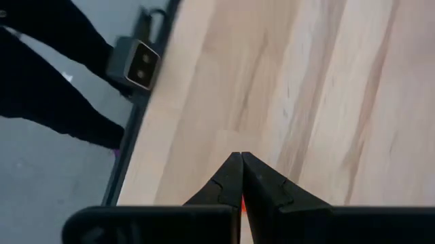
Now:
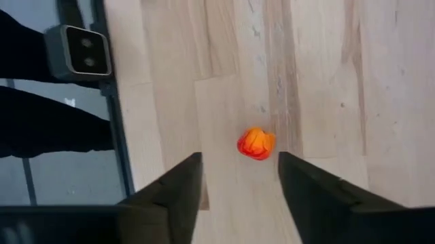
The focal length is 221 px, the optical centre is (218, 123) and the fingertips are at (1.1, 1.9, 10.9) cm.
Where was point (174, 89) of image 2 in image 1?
[198, 126]
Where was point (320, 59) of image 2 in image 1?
[326, 156]
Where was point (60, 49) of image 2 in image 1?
[125, 56]
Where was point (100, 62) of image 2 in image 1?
[147, 77]
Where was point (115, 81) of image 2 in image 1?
[149, 96]
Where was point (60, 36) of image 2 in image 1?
[129, 47]
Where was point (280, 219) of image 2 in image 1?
out of view
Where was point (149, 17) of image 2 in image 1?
[203, 61]
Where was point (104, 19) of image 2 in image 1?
[164, 44]
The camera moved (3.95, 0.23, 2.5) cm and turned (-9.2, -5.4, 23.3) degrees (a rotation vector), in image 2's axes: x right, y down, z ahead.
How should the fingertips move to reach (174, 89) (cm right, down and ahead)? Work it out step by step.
In image 1: (198, 126)
Lens distortion: small
With the camera's turn undone = (198, 126) rotated by (9.2, 5.4, -23.3) degrees = (214, 95)
Disparity in x = 214 - 174 = 40 px
Pixels from centre = 214 - 218 = -4 px
Depth = (focal length * move right - pixels from centre * move ahead) / disparity = (221 * 3.95 - (-4) * 2.5) / 40 = (872.95 - (-10)) / 40 = 882.95 / 40 = 22.1 cm
Right of the camera = (x - centre x) * depth / focal length = (174 - 218) * 22.1 / 221 = -4.4 cm
Down from the camera = (y - centre y) * depth / focal length = (89 - 123) * 22.1 / 221 = -3.4 cm
From the fingertips = (right, down, depth) - fingertips = (-4.4, -3.4, 22.1) - (1.1, 1.9, 10.9) = (-5.5, -5.3, 11.2) cm
Between the fingers? no
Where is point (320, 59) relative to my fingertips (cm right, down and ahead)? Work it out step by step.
In image 1: (326, 156)
Lens distortion: small
With the camera's turn undone = (326, 156) rotated by (9.2, 5.4, -23.3) degrees = (351, 70)
Disparity in x = 351 - 320 = 31 px
Pixels from centre = 351 - 218 = 133 px
Depth = (focal length * move right - pixels from centre * move ahead) / disparity = (221 * 3.95 - 133 * 2.5) / 31 = (872.95 - 332.5) / 31 = 540.45 / 31 = 17.4 cm
Right of the camera = (x - centre x) * depth / focal length = (320 - 218) * 17.4 / 221 = 8.0 cm
Down from the camera = (y - centre y) * depth / focal length = (59 - 123) * 17.4 / 221 = -5.0 cm
From the fingertips = (right, down, depth) - fingertips = (8.0, -5.0, 17.4) - (1.1, 1.9, 10.9) = (6.9, -6.9, 6.5) cm
Between the fingers? no
